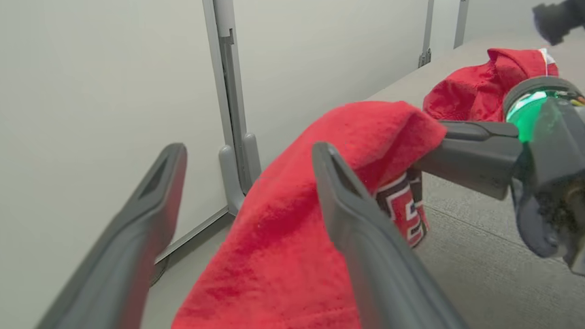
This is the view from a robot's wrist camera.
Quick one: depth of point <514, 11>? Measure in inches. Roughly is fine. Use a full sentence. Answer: The z-distance from the camera to point <514, 11> is 45 in.
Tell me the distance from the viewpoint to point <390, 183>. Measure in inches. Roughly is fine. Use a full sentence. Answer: As far as I can tell, point <390, 183> is 7 in from the camera.
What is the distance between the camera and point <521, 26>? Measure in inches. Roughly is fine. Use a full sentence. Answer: The z-distance from the camera to point <521, 26> is 46 in.
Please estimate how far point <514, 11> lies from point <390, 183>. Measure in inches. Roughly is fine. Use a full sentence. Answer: A string stretched from point <514, 11> to point <390, 183> would measure 52 in.
